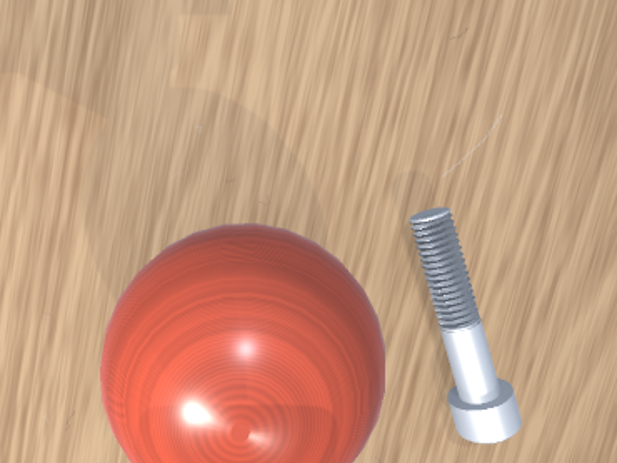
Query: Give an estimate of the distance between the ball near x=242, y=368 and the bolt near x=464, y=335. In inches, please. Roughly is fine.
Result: I'd say 3 in.
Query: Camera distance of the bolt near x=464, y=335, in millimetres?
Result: Close to 153 mm.
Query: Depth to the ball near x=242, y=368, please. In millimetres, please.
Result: Roughly 97 mm.
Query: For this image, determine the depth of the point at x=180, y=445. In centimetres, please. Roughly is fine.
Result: The camera is 10 cm from the point at x=180, y=445.
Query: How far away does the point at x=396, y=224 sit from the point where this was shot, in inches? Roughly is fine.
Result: Close to 6 in.
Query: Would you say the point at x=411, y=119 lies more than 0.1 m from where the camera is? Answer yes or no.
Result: yes
